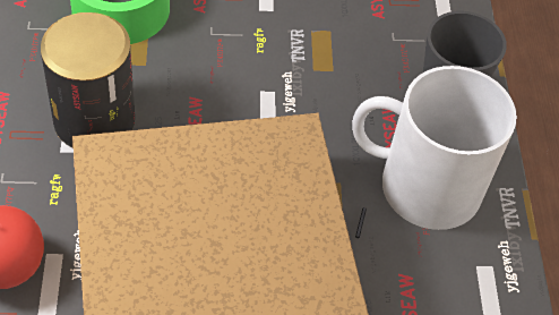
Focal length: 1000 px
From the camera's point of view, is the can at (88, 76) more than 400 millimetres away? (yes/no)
Yes
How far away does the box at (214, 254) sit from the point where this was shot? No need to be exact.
761 millimetres
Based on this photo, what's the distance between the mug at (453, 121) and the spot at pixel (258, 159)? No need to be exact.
183 millimetres
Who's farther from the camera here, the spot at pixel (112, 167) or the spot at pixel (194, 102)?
The spot at pixel (194, 102)
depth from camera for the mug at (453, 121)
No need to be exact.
880 millimetres
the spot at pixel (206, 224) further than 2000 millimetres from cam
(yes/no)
No
